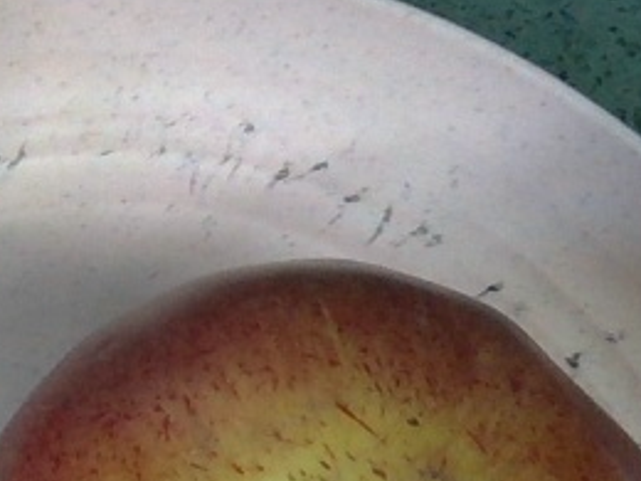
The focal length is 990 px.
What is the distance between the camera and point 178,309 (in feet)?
0.283

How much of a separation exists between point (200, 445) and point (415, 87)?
10.1 cm

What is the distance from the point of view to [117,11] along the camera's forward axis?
15.8 cm

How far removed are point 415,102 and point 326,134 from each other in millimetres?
15

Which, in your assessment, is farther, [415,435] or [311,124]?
[311,124]

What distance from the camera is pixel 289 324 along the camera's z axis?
8.3 centimetres

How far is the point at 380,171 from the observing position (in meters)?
0.170

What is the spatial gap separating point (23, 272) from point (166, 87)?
0.126 ft

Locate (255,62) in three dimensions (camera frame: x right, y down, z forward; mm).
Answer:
(-11, -28, 165)

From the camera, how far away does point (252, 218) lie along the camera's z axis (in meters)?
0.167

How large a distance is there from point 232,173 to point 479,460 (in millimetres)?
96

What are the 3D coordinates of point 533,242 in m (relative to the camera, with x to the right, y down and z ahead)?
(0.034, 0.001, 0.168)

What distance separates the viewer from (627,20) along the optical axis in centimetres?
21.7

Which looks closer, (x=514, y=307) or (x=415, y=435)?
(x=415, y=435)

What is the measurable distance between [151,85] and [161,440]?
0.097 meters

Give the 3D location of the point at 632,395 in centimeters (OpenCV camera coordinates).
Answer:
(5.0, 2.5, 16.4)

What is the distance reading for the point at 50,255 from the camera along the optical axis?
155mm

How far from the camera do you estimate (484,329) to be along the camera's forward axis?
8.9cm

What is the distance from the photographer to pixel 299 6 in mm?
162

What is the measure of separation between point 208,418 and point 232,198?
9.3cm

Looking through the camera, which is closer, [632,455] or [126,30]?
[632,455]
